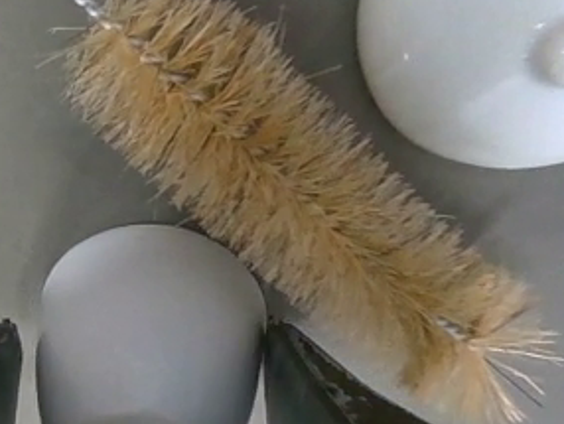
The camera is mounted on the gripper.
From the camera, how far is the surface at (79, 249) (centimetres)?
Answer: The camera depth at the surface at (79, 249) is 13.8 cm.
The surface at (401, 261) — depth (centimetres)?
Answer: From the viewpoint of this photo, the surface at (401, 261) is 12.5 cm away.
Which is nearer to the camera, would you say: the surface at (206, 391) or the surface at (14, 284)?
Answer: In the depth comparison of the surface at (206, 391) and the surface at (14, 284), the closer one is the surface at (206, 391).
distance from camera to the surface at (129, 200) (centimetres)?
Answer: The z-distance from the camera to the surface at (129, 200) is 13.6 cm.
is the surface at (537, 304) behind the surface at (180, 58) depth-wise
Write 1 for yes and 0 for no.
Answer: 1
